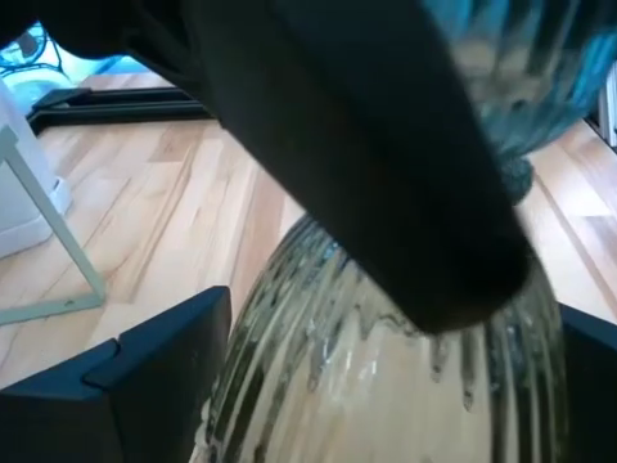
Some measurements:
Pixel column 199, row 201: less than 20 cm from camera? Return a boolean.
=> false
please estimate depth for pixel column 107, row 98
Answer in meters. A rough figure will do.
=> Pixel column 107, row 98 sits about 0.68 m away.
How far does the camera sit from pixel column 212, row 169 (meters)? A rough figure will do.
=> 0.51 m from the camera.
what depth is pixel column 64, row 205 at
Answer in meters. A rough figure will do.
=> Somewhere near 0.47 m.
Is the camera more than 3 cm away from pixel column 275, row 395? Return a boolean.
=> true
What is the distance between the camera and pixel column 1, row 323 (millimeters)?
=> About 350 mm from the camera.
